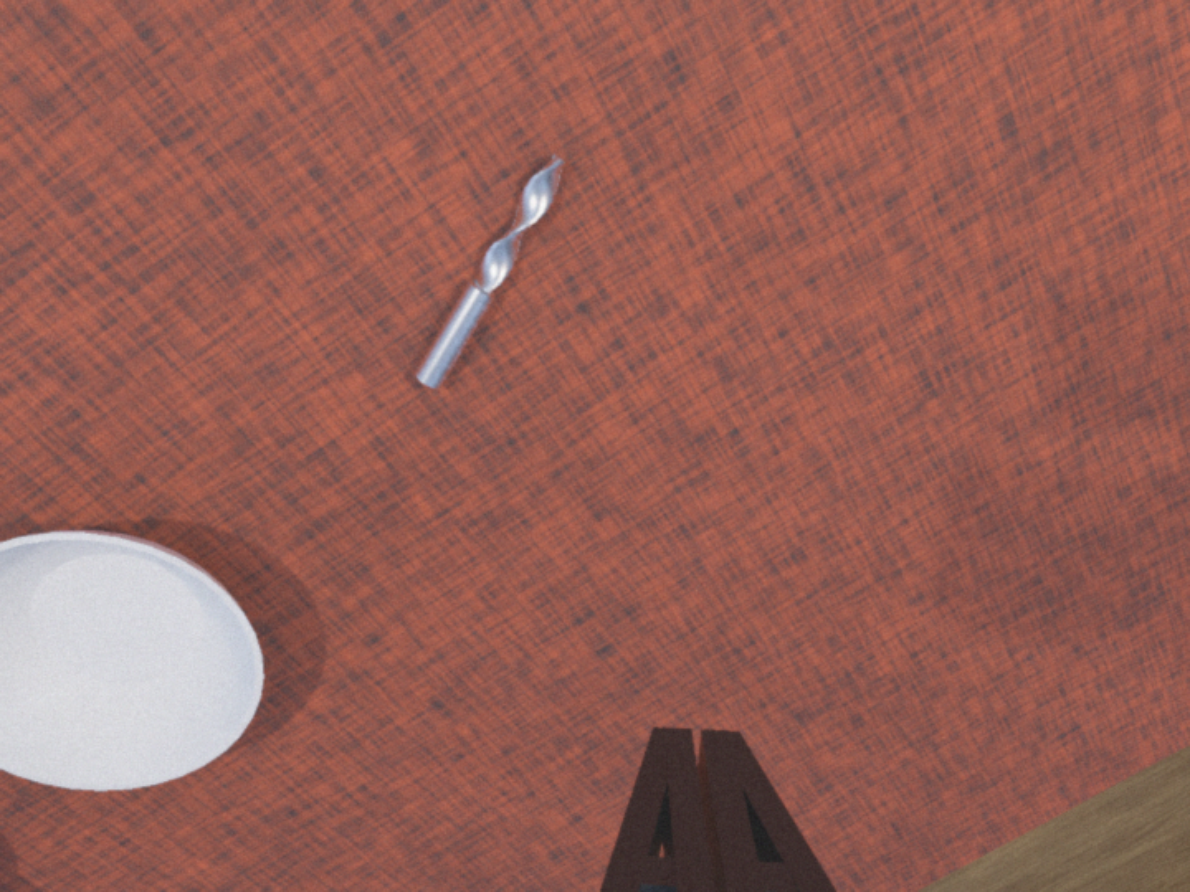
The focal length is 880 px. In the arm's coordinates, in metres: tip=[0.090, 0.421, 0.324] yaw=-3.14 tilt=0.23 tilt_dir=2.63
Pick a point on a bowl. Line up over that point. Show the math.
Bowl: pixel (118, 661)
Where the gripper would land: (501, 207)
Error right in the image: about -0.172 m
Error up in the image: about -0.198 m
Image right, in the arm's axes = (cos(yaw), sin(yaw)) = (cos(-3.14), sin(-3.14)) = (-1.000, -0.002)
Image up, in the arm's axes = (-sin(yaw), cos(yaw)) = (0.002, -1.000)
Move = error right * image right + error up * image up = -0.172 * (-1.000, -0.002) + (-0.198) * (0.002, -1.000) = (0.172, 0.198) m
Target = tip + move = (0.090, 0.421) + (0.172, 0.198) = (0.262, 0.619) m
Distance to move = sqrt(0.172^2 + 0.198^2) = 0.262 m
Lined up to begin with (within 0.02 m)? 0.262 >= 0.02, so no
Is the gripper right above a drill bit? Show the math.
Drill bit: pixel (488, 278)
Where the gripper would land: (501, 207)
Error right in the image: about -0.006 m
Error up in the image: about -0.025 m
Image right, in the arm's axes = (cos(yaw), sin(yaw)) = (cos(-3.14), sin(-3.14)) = (-1.000, -0.002)
Image up, in the arm's axes = (-sin(yaw), cos(yaw)) = (0.002, -1.000)
Move = error right * image right + error up * image up = -0.006 * (-1.000, -0.002) + (-0.025) * (0.002, -1.000) = (0.006, 0.025) m
Target = tip + move = (0.090, 0.421) + (0.006, 0.025) = (0.096, 0.446) m
Distance to move = sqrt(0.006^2 + 0.025^2) = 0.026 m
Lined up (within 0.02 m)? 0.026 >= 0.02, so no
